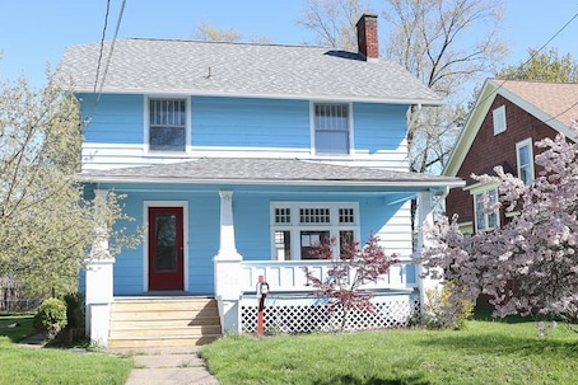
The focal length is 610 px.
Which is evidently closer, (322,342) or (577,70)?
(322,342)

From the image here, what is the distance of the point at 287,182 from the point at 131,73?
5.95m

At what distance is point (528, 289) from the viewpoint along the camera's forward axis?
609cm

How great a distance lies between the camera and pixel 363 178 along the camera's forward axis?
15.0 metres

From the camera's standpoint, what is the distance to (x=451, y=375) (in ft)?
29.1

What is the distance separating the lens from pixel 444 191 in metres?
16.4

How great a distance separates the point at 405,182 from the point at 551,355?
20.8ft

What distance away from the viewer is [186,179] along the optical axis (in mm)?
13805

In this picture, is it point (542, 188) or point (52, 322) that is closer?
point (542, 188)

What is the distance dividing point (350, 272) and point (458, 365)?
5473mm

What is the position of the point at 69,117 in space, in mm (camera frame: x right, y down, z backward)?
(-3992, -1366, -10868)

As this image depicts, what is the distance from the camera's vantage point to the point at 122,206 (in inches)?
597

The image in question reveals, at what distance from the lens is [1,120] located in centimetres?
930

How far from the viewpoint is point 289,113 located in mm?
17290

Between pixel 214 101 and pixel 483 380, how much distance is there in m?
10.7

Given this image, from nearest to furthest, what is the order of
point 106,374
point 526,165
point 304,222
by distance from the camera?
1. point 106,374
2. point 304,222
3. point 526,165

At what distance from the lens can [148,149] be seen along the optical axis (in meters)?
16.1

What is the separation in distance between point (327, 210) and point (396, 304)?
11.9 ft

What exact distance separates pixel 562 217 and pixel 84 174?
400 inches

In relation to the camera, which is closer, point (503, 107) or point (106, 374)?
point (106, 374)

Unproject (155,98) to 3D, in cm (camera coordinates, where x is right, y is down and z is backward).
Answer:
(-364, -257, -1647)

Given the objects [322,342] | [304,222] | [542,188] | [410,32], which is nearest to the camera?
[542,188]

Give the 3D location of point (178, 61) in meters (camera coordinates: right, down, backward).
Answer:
(-3.34, -3.97, -18.32)
